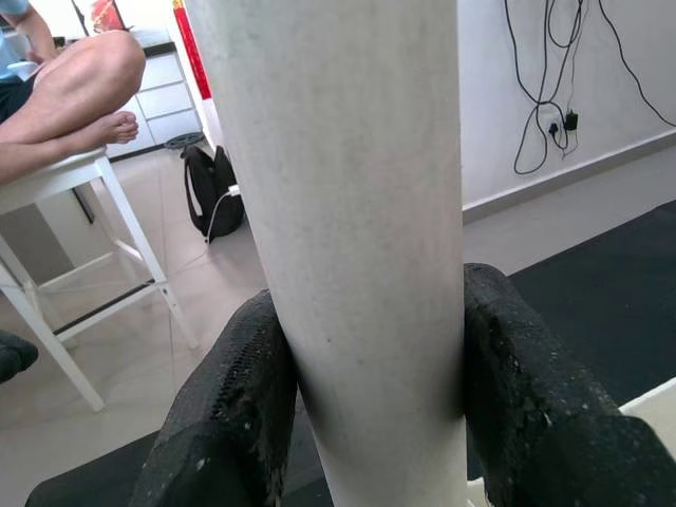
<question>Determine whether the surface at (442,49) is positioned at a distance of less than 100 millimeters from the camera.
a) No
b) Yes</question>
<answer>b</answer>
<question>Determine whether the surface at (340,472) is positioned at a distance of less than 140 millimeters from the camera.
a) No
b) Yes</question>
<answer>b</answer>
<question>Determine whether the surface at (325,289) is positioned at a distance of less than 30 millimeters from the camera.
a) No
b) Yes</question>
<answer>a</answer>
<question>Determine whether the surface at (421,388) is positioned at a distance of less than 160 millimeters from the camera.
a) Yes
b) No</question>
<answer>a</answer>
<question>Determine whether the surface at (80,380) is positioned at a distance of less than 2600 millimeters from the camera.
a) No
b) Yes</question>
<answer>b</answer>
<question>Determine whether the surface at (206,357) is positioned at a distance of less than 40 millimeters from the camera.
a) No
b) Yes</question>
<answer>a</answer>
